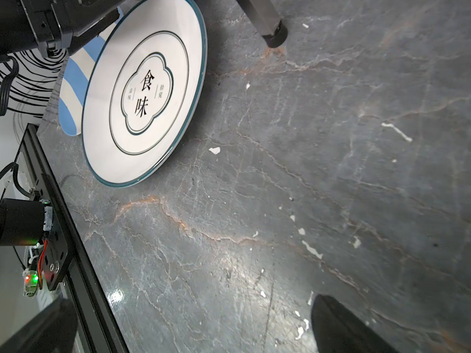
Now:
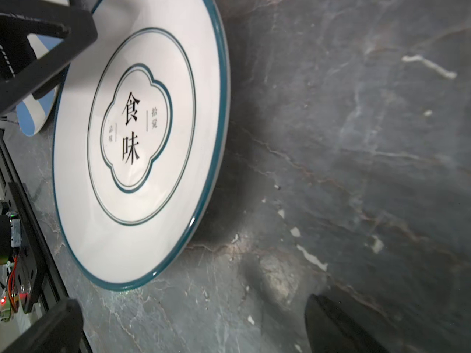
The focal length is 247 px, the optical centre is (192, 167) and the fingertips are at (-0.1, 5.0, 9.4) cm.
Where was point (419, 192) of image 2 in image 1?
[385, 210]
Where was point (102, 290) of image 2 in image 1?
[133, 272]
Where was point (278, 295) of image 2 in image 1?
[286, 276]
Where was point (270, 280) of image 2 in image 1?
[280, 265]
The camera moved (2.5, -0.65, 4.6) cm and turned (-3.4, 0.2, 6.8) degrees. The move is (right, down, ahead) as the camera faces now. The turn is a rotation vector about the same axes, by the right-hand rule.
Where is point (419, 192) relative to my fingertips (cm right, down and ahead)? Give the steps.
In image 1: (385, 210)
Lens distortion: small
With the camera's turn undone = (385, 210) rotated by (3.4, -0.2, -6.8) degrees = (385, 172)
Shift in x = 385 - 419 = -34 px
Pixels from centre = 385 - 192 = 193 px
Depth = (focal length * move right - pixels from centre * move ahead) / shift = (247 * 2.5 - 193 * 4.6) / (-34) = (617.5 - 887.8) / (-34) = -270.3 / (-34) = 8.0 cm
Right of the camera = (x - centre x) * depth / focal length = (419 - 192) * 8.0 / 247 = 7.4 cm
Down from the camera = (y - centre y) * depth / focal length = (192 - 167) * 8.0 / 247 = 0.8 cm
From the fingertips = (right, down, depth) - fingertips = (7.4, 0.8, 8.0) - (-0.1, 5.0, 9.4) = (7.5, -4.2, -1.4) cm
Between the fingers? no
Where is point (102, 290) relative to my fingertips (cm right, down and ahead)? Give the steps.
In image 1: (133, 272)
Lens distortion: small
With the camera's turn undone = (133, 272) rotated by (3.4, -0.2, -6.8) degrees = (145, 261)
Shift in x = 145 - 102 = 43 px
Pixels from centre = 145 - 192 = -47 px
Depth = (focal length * move right - pixels from centre * move ahead) / shift = (247 * 2.5 - (-47) * 4.6) / 43 = (617.5 - (-216.2)) / 43 = 833.7 / 43 = 19.4 cm
Right of the camera: about -7.1 cm
Down from the camera: about 9.1 cm
From the fingertips = (right, down, depth) - fingertips = (-7.1, 9.1, 19.4) - (-0.1, 5.0, 9.4) = (-7.0, 4.1, 10.0) cm
Between the fingers? no
